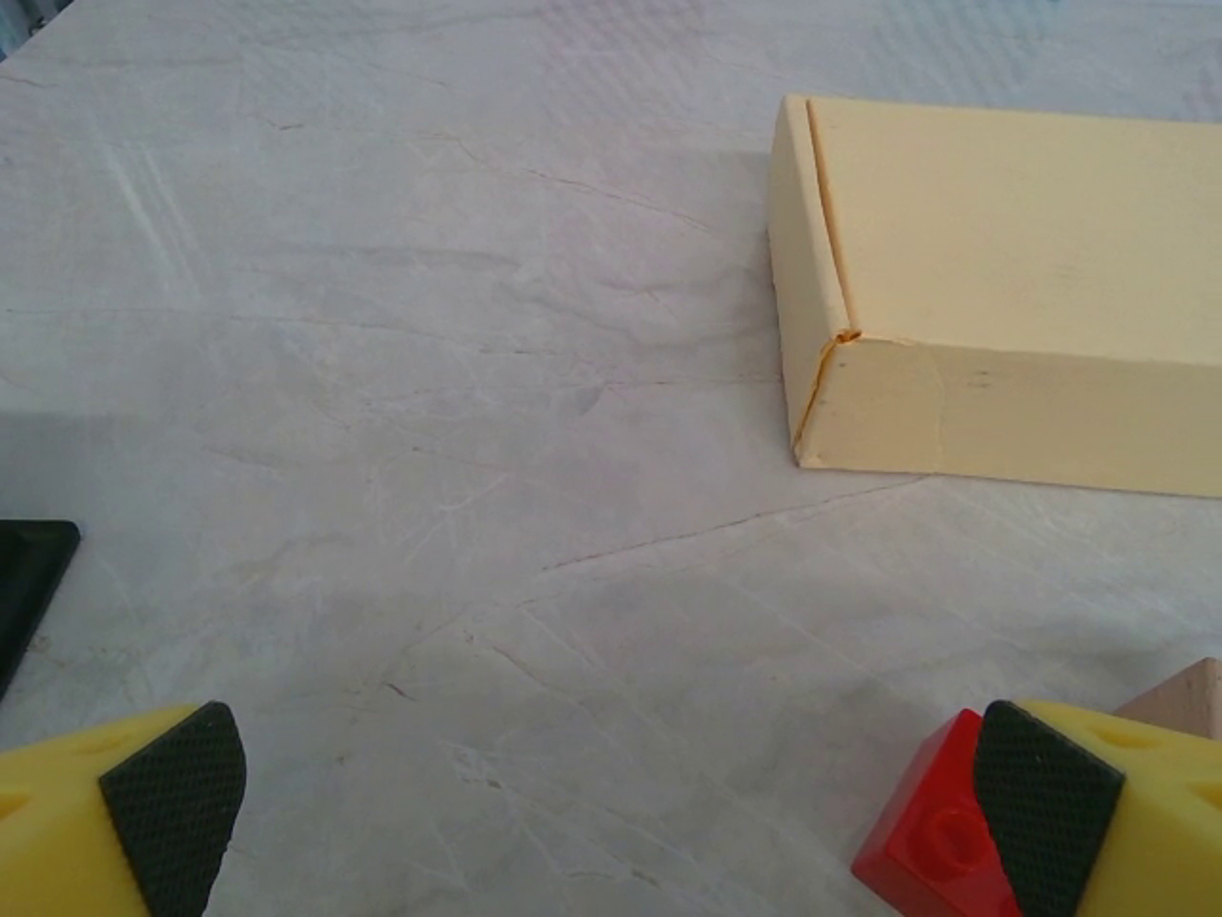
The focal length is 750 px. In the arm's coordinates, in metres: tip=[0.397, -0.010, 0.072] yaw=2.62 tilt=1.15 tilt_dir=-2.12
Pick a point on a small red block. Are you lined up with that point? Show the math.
Small red block: at (927, 858)
Where the gripper would land, going straight down: (591, 850)
Offset right in the picture ≈ 0.054 m
Offset up in the picture ≈ -0.006 m
Picture right, in the arm's axes = (cos(yaw), sin(yaw)) = (cos(2.62), sin(2.62)) = (-0.867, 0.498)
Picture up, in the arm's axes = (-sin(yaw), cos(yaw)) = (-0.498, -0.867)
Move = offset right · picture right + offset up · picture up = 0.054 · (-0.867, 0.498) + (-0.006) · (-0.498, -0.867) = (-0.044, 0.032) m
Goal = tip + move = (0.397, -0.010) + (-0.044, 0.032) = (0.353, 0.022) m
Length of the move = √((-0.044)² + 0.032²) = 0.054 m
Lined up (within 0.02 m)? 0.054 ≥ 0.02, so no
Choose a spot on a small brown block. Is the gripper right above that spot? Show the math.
Small brown block: at (1186, 705)
Where the gripper would land, going straight down: (591, 850)
Offset right in the picture ≈ 0.103 m
Offset up in the picture ≈ 0.017 m
Picture right, in the arm's axes = (cos(yaw), sin(yaw)) = (cos(2.62), sin(2.62)) = (-0.867, 0.498)
Picture up, in the arm's axes = (-sin(yaw), cos(yaw)) = (-0.498, -0.867)
Move = offset right · picture right + offset up · picture up = 0.103 · (-0.867, 0.498) + 0.017 · (-0.498, -0.867) = (-0.098, 0.037) m
Goal = tip + move = (0.397, -0.010) + (-0.098, 0.037) = (0.299, 0.027) m
Length of the move = √((-0.098)² + 0.037²) = 0.105 m
Lined up (within 0.02 m)? 0.105 ≥ 0.02, so no
